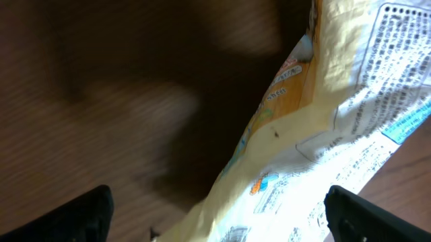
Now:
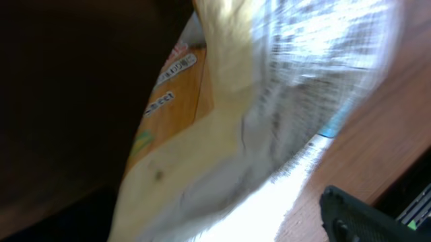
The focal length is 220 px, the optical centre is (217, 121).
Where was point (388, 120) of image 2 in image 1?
out of view
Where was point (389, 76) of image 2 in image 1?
out of view
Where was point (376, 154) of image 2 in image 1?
out of view
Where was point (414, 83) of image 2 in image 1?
out of view
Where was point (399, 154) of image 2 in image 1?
out of view
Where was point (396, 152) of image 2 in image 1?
out of view
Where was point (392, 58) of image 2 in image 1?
out of view
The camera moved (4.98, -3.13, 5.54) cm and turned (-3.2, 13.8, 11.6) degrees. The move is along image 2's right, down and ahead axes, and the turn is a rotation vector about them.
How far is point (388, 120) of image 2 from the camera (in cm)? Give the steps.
In image 1: out of view, so can't triangulate
Depth by eye ≈ 20.3 cm
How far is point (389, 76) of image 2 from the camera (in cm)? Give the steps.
In image 1: out of view, so can't triangulate
Depth by eye ≈ 18.5 cm
